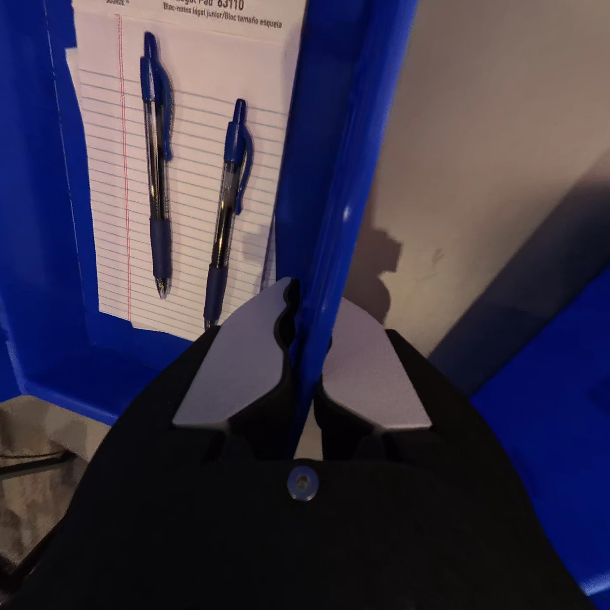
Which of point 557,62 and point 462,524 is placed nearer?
point 462,524

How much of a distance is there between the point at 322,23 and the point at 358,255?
0.112m

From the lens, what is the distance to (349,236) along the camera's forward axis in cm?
6.6

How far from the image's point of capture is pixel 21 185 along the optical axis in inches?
6.16

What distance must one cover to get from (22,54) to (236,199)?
139mm

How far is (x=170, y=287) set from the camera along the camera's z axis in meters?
0.187

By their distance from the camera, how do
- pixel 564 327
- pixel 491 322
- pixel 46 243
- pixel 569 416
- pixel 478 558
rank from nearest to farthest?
pixel 478 558 < pixel 569 416 < pixel 564 327 < pixel 491 322 < pixel 46 243

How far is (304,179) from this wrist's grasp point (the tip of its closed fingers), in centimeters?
6.2

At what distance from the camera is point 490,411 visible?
0.145 m

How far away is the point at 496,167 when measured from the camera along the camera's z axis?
126mm

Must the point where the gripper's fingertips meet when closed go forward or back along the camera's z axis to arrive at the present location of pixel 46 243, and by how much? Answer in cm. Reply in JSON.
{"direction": "forward", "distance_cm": 3.4}

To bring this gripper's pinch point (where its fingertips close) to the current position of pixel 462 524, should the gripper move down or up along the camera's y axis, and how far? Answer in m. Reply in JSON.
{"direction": "down", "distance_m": 0.048}

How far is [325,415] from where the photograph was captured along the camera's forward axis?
0.071 metres

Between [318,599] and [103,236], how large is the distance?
0.755 ft

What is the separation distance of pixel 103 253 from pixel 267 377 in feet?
0.626

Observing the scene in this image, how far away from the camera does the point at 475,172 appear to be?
0.129 meters

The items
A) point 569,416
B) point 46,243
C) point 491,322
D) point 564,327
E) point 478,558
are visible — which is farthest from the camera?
point 46,243

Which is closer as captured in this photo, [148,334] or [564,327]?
[564,327]

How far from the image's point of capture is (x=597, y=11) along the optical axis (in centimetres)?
10.1

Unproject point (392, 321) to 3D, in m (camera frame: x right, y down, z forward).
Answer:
(0.057, 0.011, 0.167)

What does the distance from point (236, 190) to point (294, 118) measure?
4.9 centimetres

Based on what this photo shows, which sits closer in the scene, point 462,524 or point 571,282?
point 462,524

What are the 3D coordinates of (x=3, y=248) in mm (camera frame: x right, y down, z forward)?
(-186, -35, 158)

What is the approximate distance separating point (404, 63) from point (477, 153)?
5.5 cm

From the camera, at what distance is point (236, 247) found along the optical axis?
6.51 inches

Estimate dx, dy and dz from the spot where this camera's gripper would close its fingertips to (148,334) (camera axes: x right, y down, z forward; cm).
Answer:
(-12.6, 3.4, 6.5)

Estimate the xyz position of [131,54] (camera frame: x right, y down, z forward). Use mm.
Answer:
(-96, -138, 141)
